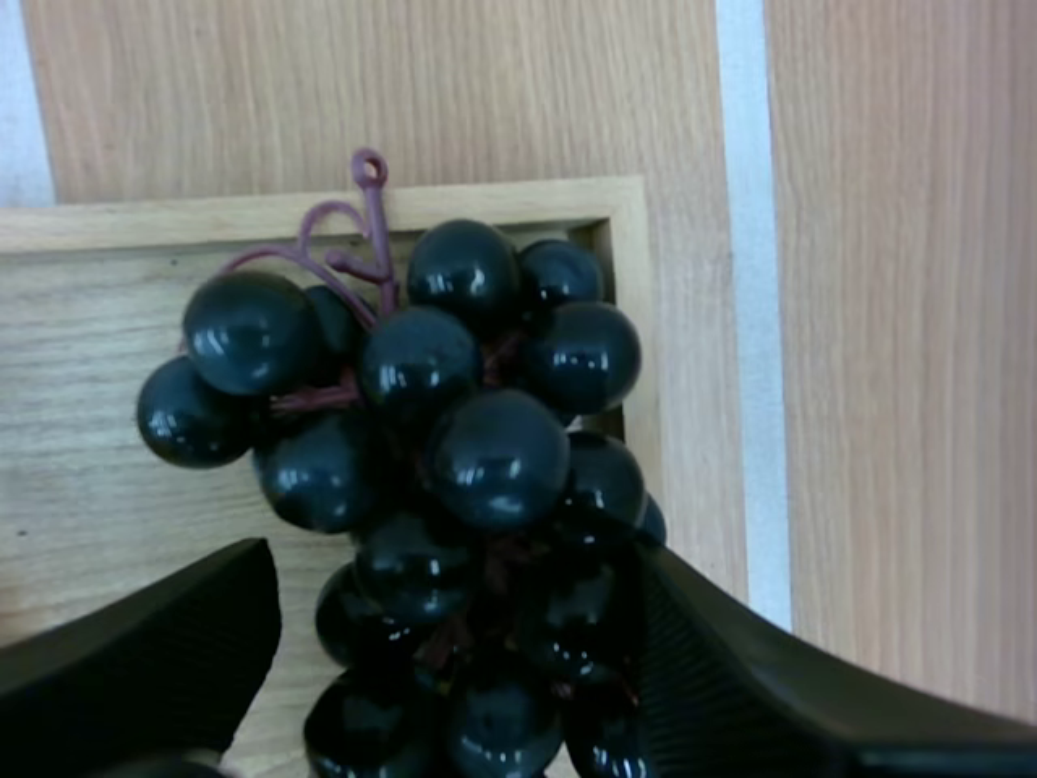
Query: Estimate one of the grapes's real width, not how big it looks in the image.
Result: 21mm
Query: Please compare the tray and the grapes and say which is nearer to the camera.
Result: The grapes
